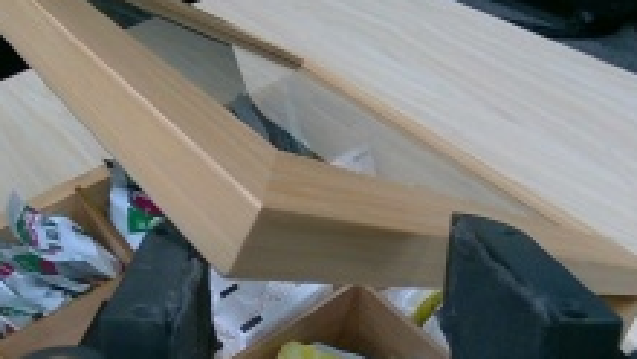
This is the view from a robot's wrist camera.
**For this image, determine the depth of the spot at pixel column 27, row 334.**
25.3 cm

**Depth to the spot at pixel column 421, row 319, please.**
27.0 cm

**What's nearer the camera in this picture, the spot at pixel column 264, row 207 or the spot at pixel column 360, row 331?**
the spot at pixel column 264, row 207

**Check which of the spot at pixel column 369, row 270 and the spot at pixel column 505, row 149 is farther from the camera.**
the spot at pixel column 505, row 149

